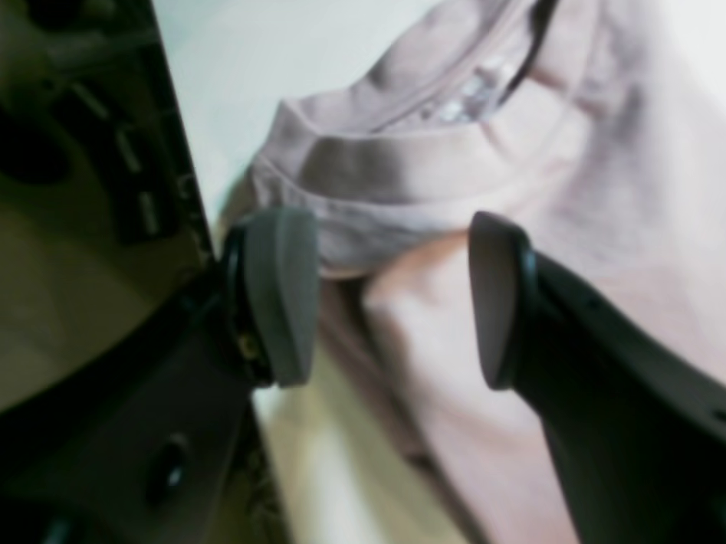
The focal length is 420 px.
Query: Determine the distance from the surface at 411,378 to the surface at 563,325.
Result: approximately 10.3 cm
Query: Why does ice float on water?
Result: Ice is less dense than liquid water because water expands as it freezes.
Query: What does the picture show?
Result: Two dark gripper fingers are over a crumpled, pale pinkish-grey cloth on a light surface, with a blurry dark area to the left.
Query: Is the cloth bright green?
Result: No, it's pale pinkish-grey.
